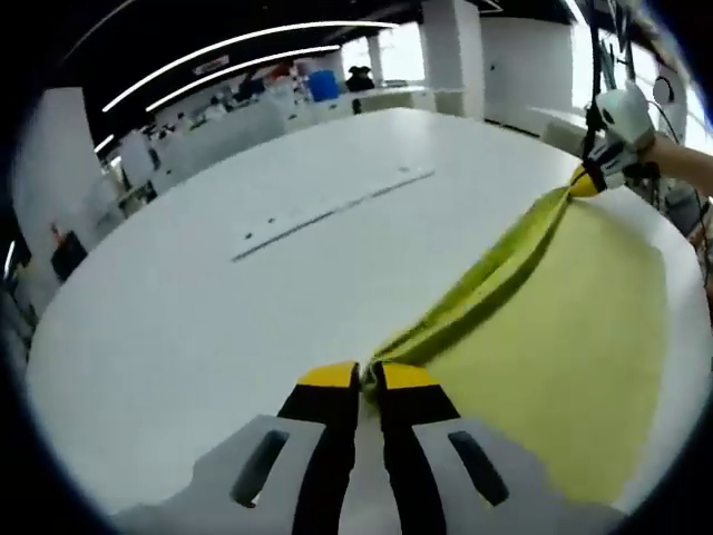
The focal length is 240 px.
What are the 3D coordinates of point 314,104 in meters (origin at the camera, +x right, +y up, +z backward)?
(-0.480, 1.466, -1.816)

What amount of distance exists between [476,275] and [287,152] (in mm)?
515

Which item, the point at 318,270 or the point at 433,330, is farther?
the point at 318,270

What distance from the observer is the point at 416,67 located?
356.7cm

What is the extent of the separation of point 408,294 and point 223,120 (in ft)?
2.851

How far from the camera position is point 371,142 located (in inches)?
18.27

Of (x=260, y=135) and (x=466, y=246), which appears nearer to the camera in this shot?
(x=466, y=246)

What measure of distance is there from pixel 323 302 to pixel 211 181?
51.5 centimetres

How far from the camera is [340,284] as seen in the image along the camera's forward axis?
0.184 m

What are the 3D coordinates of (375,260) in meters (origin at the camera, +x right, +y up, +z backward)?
(0.008, 0.001, -0.198)

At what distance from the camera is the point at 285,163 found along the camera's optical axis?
1.426 feet

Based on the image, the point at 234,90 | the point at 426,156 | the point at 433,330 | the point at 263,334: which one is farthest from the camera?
the point at 234,90

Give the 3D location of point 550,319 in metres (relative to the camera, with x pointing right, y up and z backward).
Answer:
(0.129, -0.040, -0.125)

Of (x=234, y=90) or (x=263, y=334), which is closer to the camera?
(x=263, y=334)

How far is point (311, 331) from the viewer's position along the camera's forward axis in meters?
0.155

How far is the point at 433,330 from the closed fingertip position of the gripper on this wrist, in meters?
0.043

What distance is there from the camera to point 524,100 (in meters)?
2.854

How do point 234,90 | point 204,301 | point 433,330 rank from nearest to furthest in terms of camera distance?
1. point 433,330
2. point 204,301
3. point 234,90

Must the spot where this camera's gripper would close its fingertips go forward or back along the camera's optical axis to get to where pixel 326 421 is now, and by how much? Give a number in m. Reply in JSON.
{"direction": "back", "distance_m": 0.060}

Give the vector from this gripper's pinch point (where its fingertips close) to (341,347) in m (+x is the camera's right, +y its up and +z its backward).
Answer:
(-0.013, -0.004, -0.020)

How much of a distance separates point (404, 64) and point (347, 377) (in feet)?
18.447

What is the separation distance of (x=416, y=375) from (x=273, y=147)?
0.673 meters

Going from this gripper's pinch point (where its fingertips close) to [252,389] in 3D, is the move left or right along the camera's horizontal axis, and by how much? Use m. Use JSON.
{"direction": "left", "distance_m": 0.071}

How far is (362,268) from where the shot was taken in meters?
0.193

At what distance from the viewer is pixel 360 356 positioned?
5.45 inches

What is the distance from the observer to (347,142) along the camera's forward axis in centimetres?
48.6

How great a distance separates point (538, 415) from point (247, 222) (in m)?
0.346
